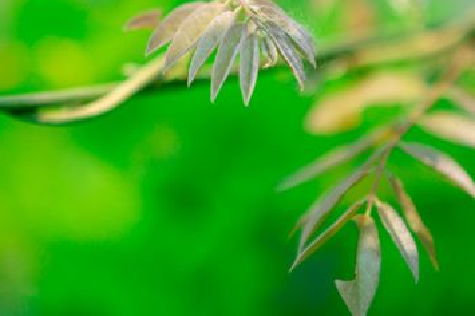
What's the end-to-end length of the young leaf near [361, 99]? Measure in inches. No need to be exact. Answer in JSON. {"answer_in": 1}
